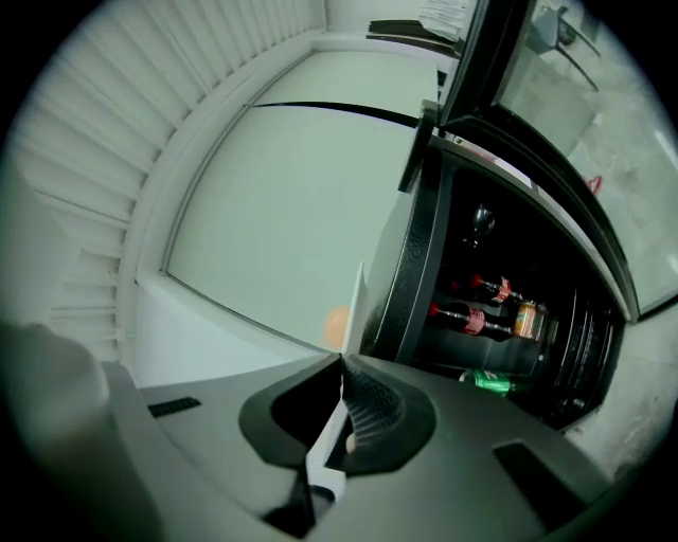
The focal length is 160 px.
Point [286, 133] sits 965 millimeters from the camera.
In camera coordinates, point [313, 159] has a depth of 912 millimeters.
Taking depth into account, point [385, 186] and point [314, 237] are 513 millimeters apart.
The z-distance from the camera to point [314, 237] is 827 millimeters.
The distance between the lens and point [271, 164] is 923 millimeters.
